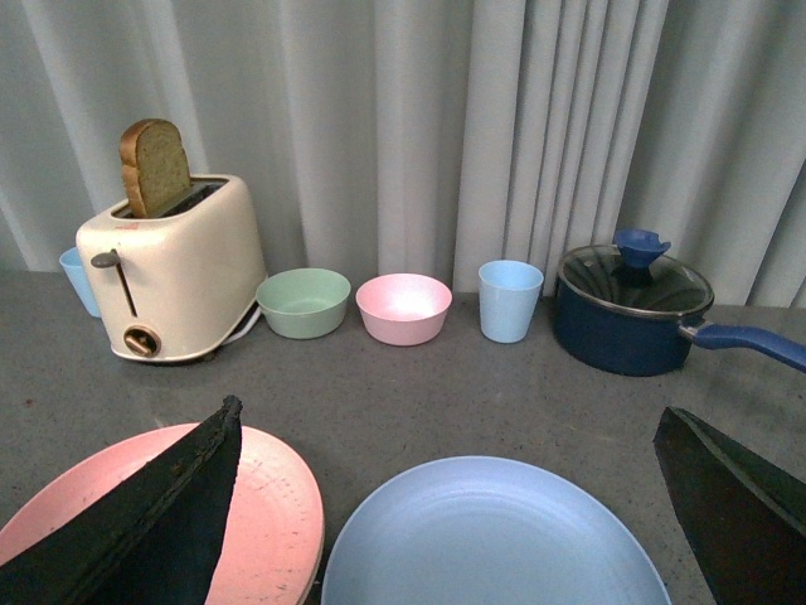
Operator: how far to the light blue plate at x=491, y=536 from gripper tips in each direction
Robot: 0.06 metres to the right, 0.27 metres down and 0.17 metres forward.
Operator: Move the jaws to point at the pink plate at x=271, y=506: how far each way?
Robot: Approximately 0.11 metres to the left and 0.27 metres down.
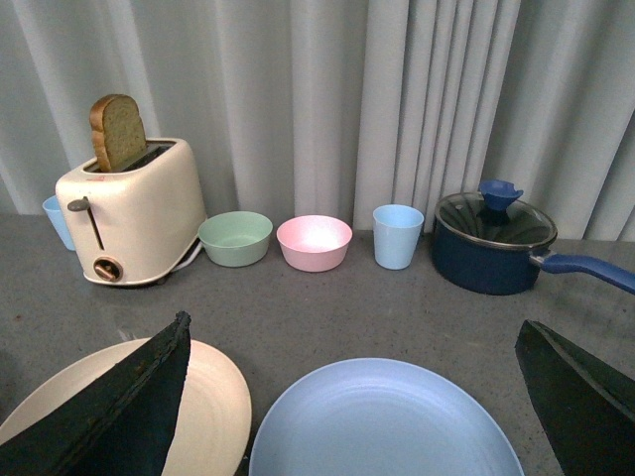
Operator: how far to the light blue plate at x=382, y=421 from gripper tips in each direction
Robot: 0.05 metres to the right, 0.27 metres down and 0.17 metres forward.
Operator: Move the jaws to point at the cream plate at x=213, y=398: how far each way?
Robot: Approximately 0.11 metres to the left and 0.26 metres down.
